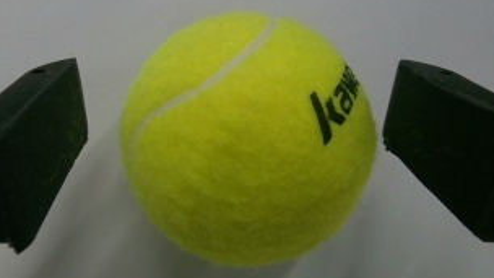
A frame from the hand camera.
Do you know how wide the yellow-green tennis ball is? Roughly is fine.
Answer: 6 cm
